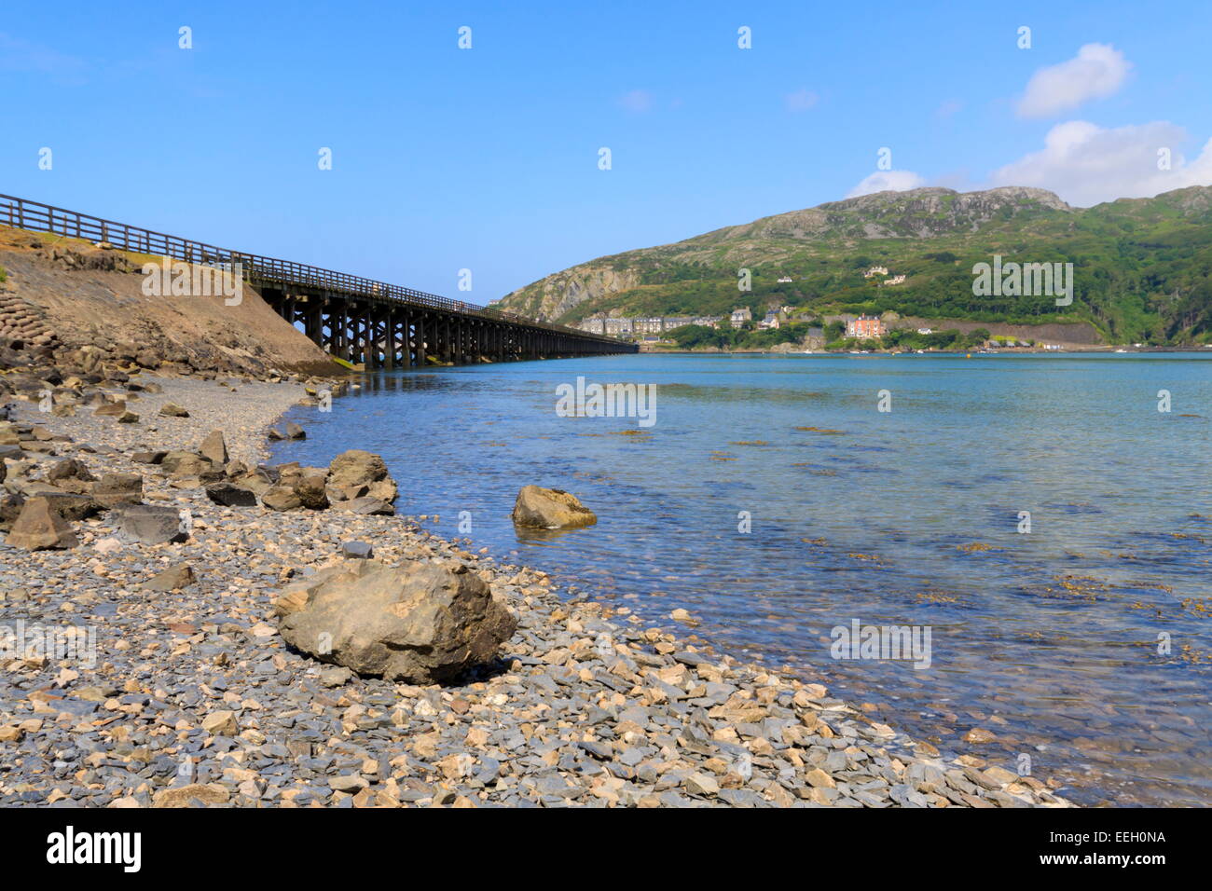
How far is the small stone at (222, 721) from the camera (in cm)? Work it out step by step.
Edges: (202, 723), (238, 723)
Actual span: about 28.4 cm
Span in pixels = 238 - 202 = 36 px
Focal length: about 820 px
Distance = focal length * actual span / span in pixels = 820 * 28.4 / 36 = 646.9 cm
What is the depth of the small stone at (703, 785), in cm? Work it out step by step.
Edges: (684, 781), (718, 790)
Actual span: about 27.2 cm
Span in pixels = sqrt((718 - 684)^2 + (790 - 781)^2) = 35 px
Distance = focal length * actual span / span in pixels = 820 * 27.2 / 35 = 637.3 cm
